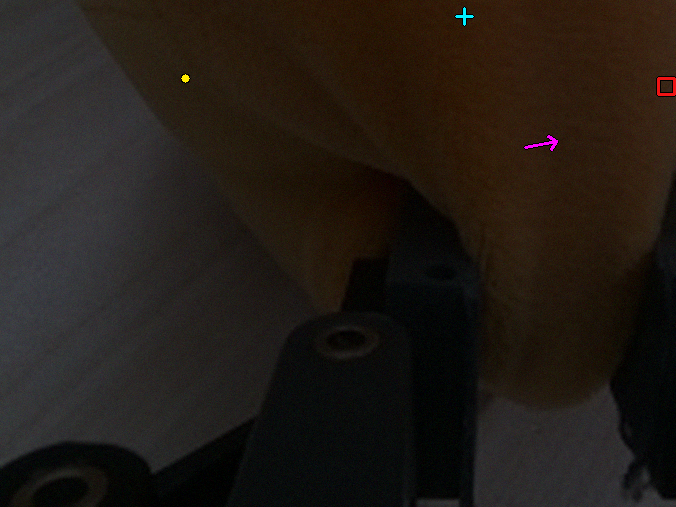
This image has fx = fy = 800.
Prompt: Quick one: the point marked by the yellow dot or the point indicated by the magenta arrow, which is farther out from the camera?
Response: the point marked by the yellow dot

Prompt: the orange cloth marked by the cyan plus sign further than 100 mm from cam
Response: no

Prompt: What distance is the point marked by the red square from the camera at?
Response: approximately 70 mm

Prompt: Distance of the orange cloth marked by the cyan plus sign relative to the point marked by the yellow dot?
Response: approximately 38 mm

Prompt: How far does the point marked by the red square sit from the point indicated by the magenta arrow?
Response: approximately 12 mm

